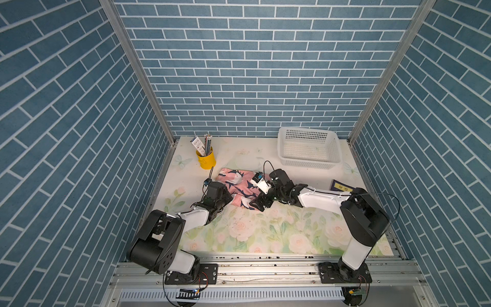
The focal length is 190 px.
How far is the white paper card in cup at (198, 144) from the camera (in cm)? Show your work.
Opposite edges: (192, 137), (204, 152)
True size ≈ 10.8 cm
Apparent size = √((204 − 192)² + (152 − 137)²) = 19 px
Distance = focal length × true size ÷ apparent size = 190 × 10.8 ÷ 19 = 108.0 cm
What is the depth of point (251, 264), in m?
0.783
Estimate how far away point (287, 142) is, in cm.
120.5
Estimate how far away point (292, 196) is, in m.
0.673
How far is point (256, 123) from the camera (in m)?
1.162
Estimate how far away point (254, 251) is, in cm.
80.7
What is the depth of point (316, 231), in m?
0.865
